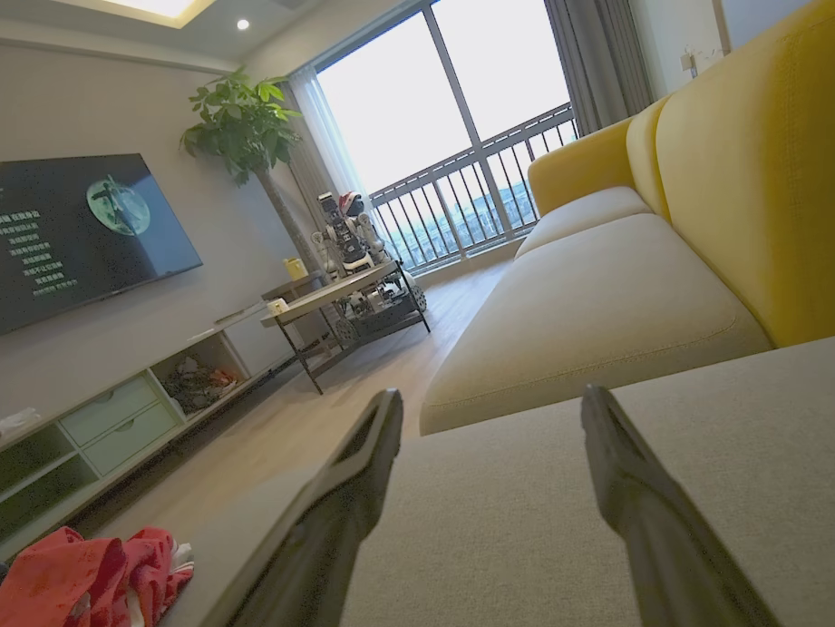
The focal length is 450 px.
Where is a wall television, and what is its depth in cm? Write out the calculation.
Location: (39, 237)
Edge pixels: (23, 161), (75, 308)
Span in pixels = √((75 - 23)² + (308 - 161)²) = 156 px
Real span ≈ 69.7 cm
Distance = focal length × real span / span in pixels = 450 × 69.7 / 156 = 201.1 cm
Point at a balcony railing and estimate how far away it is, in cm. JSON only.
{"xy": [476, 200], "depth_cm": 350.2}
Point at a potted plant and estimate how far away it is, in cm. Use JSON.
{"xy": [243, 118], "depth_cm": 276.3}
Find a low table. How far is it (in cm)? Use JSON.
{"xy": [339, 289], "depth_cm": 205.4}
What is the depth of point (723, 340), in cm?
60.1
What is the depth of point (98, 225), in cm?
209.7
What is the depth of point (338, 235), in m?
2.72
